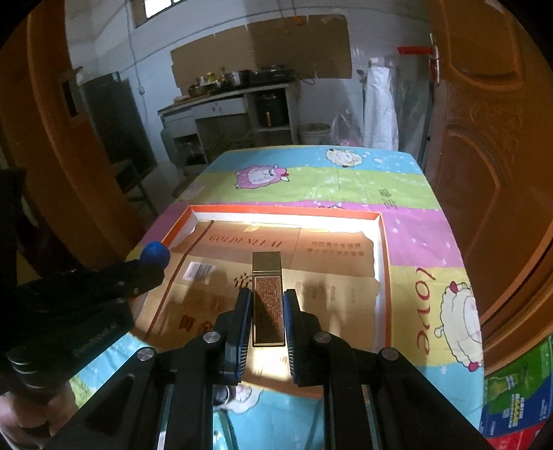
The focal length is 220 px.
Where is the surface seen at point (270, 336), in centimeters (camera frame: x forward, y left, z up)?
(10.3, 0.3, -5.7)

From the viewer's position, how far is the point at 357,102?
1.699m

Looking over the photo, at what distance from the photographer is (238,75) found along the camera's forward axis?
4.732 ft

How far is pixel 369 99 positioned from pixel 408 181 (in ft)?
3.580

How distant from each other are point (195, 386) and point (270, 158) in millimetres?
527

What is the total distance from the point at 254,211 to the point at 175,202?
22.1 centimetres

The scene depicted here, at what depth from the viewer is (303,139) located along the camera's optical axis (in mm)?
1741

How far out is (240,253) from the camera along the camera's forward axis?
288mm

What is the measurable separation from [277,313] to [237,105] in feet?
5.676

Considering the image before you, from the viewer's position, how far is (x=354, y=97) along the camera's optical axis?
1.680 m

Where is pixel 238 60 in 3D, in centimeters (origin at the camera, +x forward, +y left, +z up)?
(165.2, 34.3, 158.3)

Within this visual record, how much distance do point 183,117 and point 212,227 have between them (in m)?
1.766

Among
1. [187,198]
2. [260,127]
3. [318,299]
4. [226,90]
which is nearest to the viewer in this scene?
[318,299]

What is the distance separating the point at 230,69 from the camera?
1.722 meters

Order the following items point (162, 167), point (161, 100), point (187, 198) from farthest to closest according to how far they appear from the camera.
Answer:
point (162, 167), point (161, 100), point (187, 198)

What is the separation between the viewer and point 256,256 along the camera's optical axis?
135 mm

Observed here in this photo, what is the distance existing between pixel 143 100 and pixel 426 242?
118.94 inches

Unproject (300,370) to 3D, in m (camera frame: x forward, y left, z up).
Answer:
(0.060, -0.008, -0.047)

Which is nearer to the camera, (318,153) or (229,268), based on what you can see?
(229,268)

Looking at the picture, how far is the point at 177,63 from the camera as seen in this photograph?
1.712m

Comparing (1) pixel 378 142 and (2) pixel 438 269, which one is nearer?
(2) pixel 438 269

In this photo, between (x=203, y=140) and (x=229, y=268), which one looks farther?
(x=203, y=140)

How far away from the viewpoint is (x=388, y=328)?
16.5cm
